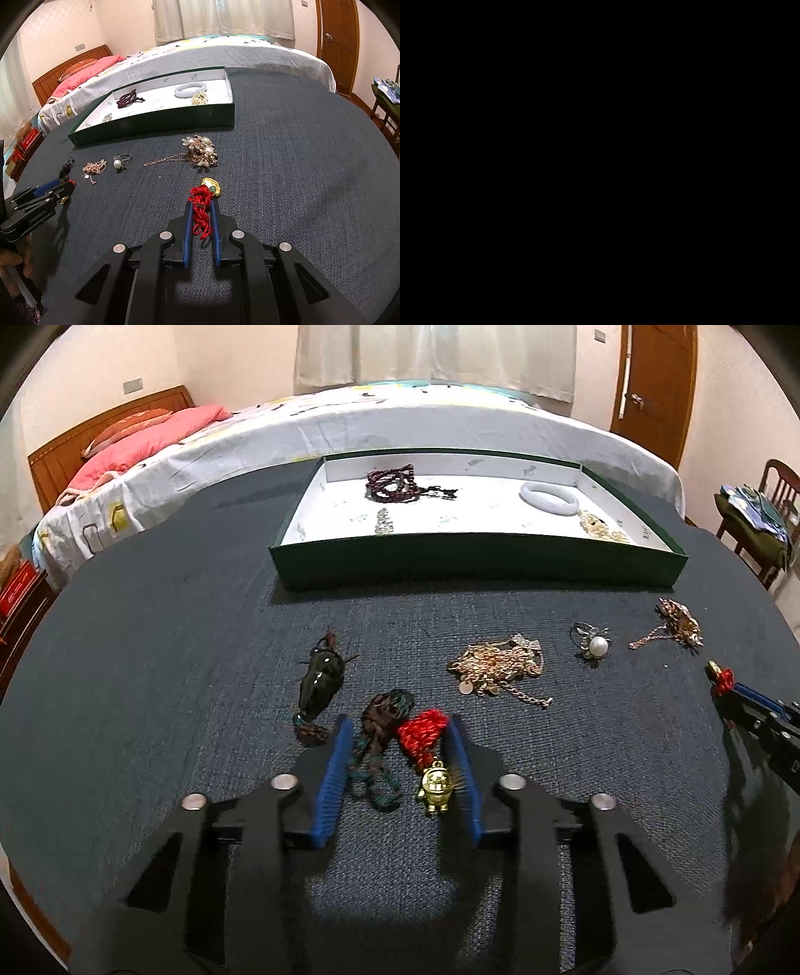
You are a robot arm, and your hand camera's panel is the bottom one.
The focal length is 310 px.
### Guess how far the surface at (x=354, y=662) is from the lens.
6.0 in from the camera.

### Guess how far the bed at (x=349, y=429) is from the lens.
17.1 in from the camera.

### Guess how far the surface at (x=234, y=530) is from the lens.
10.2 in from the camera.

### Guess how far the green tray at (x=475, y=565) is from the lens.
7.0 in from the camera.

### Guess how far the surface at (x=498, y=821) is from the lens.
2.5 in from the camera.

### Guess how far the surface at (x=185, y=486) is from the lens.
18.4 in from the camera.

